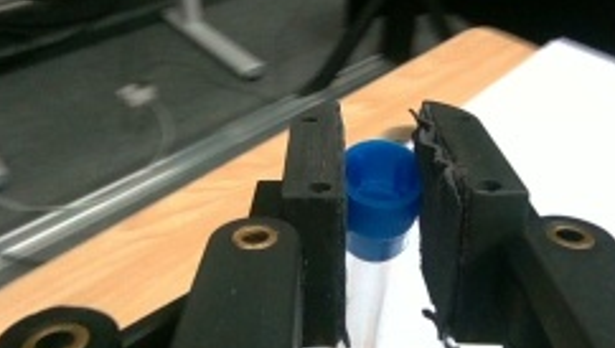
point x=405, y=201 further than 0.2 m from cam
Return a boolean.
false

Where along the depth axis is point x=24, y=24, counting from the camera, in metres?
It's about 1.833 m away.

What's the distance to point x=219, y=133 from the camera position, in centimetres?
I'd estimate 145.5 cm.

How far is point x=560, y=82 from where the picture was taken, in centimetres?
Around 53.2 cm.

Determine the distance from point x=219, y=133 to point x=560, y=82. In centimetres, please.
That's roughly 104.0 cm.

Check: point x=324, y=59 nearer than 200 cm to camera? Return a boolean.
true

